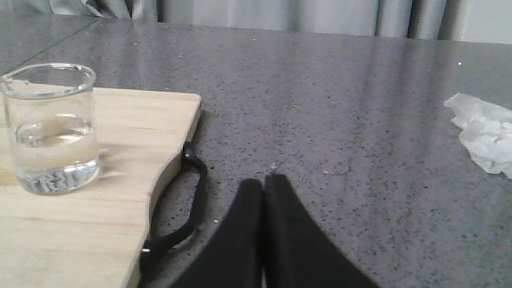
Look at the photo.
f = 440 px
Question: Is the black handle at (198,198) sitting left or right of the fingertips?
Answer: Left.

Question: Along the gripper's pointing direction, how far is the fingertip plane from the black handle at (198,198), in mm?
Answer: Roughly 118 mm.

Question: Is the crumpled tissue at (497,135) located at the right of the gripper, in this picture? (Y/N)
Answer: Y.

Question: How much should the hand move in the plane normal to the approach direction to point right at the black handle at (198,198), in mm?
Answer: 37 mm to the left / 77 mm down.

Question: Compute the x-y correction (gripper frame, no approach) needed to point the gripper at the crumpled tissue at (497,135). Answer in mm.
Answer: 182 mm to the right / 81 mm down.

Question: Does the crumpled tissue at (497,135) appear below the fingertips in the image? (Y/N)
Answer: N.

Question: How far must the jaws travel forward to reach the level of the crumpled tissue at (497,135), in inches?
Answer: Roughly 8.1 in.

